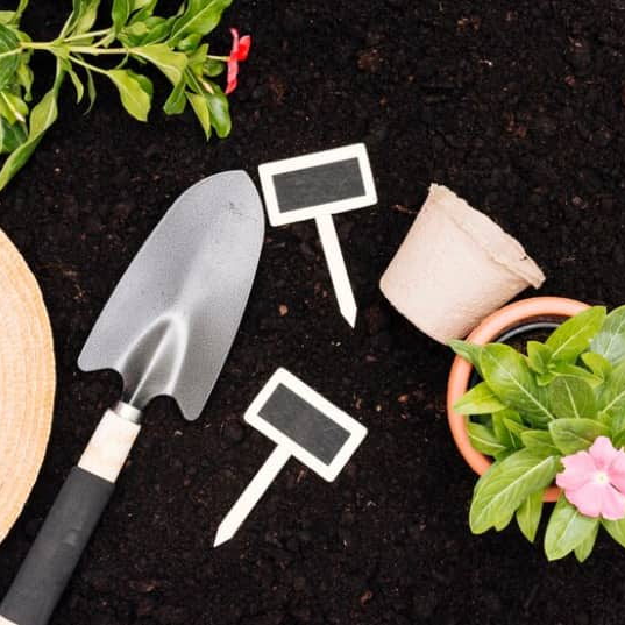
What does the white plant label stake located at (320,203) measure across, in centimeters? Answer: 7.2 centimeters
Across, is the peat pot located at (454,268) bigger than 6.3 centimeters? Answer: yes
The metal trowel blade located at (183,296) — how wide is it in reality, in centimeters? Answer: 8.2 centimeters
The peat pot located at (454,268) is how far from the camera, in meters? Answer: 1.038 meters
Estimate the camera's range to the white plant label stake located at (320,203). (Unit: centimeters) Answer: 111.2 centimeters
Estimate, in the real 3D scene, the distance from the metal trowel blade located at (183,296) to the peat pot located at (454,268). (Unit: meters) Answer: 0.187 meters
